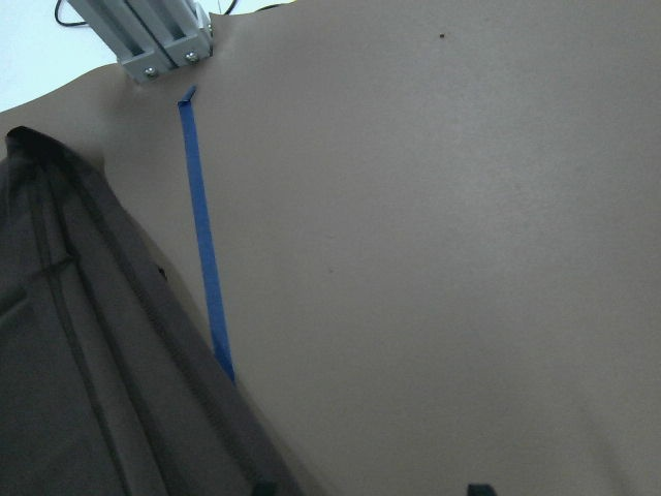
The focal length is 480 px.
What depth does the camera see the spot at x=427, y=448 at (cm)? 23.7 cm.
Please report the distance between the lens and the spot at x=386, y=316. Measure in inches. 10.4 in.
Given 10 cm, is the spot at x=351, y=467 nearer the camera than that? No.
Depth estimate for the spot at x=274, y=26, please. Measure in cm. 35.7 cm.
